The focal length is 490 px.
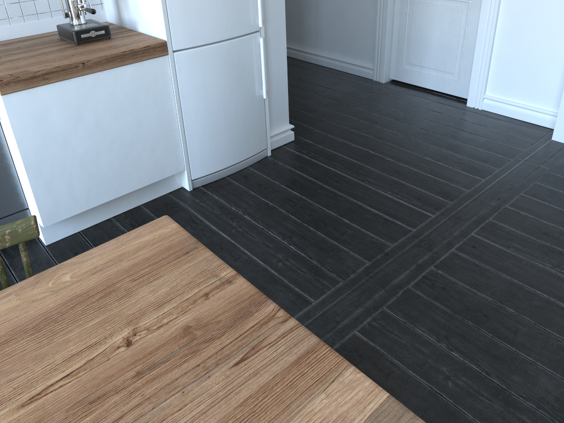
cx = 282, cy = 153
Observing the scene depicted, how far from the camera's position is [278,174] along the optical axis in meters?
2.94

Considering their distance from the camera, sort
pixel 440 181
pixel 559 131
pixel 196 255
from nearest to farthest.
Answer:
1. pixel 196 255
2. pixel 440 181
3. pixel 559 131

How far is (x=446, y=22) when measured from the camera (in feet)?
12.3

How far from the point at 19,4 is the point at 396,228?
7.45ft

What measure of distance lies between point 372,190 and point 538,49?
1.61m

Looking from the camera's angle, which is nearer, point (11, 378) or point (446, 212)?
point (11, 378)

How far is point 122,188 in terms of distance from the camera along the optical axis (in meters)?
2.51

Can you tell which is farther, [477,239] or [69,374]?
[477,239]

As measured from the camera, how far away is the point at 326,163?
9.98ft

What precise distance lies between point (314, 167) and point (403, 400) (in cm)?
160

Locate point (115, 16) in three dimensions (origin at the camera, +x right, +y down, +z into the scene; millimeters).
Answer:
(-944, -781, 2758)

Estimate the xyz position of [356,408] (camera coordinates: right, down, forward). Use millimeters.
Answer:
(124, 424, 808)

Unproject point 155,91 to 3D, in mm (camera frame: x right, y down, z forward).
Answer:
(-641, -314, 2459)

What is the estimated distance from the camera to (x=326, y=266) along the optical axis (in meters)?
2.19

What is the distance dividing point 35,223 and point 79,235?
1.42 meters

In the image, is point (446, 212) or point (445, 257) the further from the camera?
point (446, 212)

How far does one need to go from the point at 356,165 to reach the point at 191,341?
2.17m

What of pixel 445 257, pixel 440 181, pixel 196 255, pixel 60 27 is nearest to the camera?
pixel 196 255

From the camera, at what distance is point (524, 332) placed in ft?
5.97

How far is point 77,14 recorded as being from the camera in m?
2.46

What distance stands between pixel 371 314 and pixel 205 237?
0.91 meters

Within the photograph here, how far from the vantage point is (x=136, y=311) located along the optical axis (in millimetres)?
1021

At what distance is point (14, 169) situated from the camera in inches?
90.3
